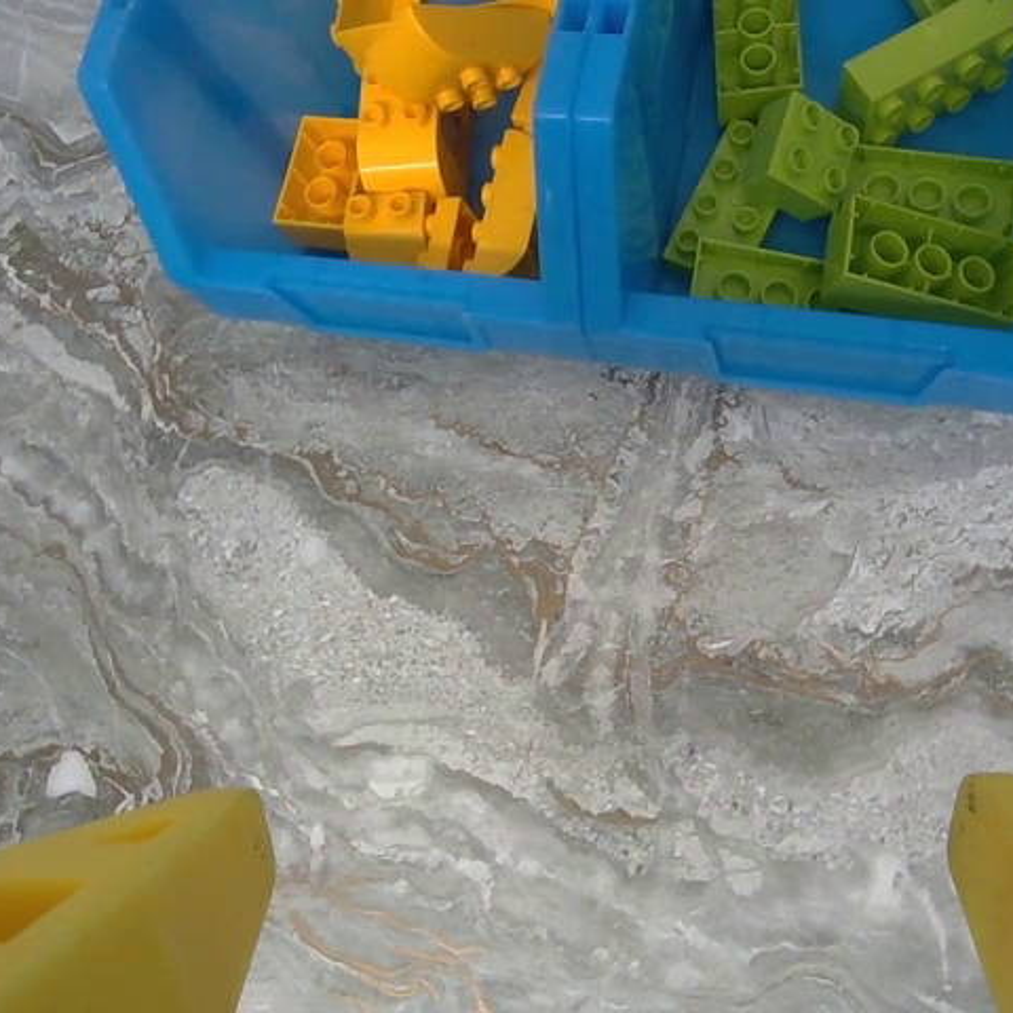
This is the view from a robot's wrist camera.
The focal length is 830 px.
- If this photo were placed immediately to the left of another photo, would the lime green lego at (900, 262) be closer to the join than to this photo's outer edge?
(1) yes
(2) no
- 1
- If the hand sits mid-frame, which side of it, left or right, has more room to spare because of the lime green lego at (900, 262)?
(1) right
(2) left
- 2
